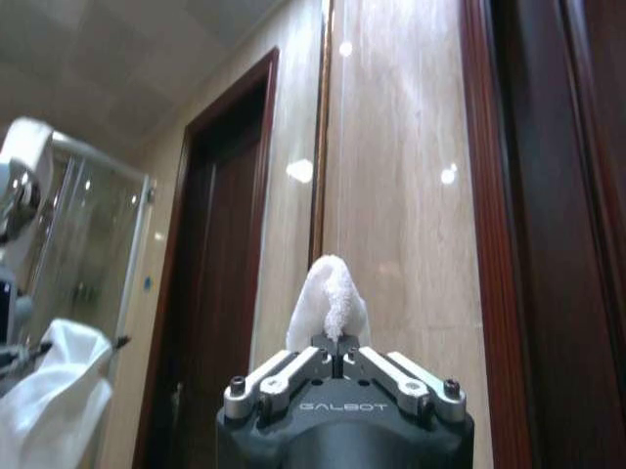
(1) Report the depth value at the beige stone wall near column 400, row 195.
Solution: 0.805 meters
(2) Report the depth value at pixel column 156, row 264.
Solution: 1.587 meters
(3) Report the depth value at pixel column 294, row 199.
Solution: 1.008 meters
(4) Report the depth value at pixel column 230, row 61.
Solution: 1.555 meters
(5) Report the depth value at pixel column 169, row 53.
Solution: 1.584 meters
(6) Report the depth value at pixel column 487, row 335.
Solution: 0.597 meters
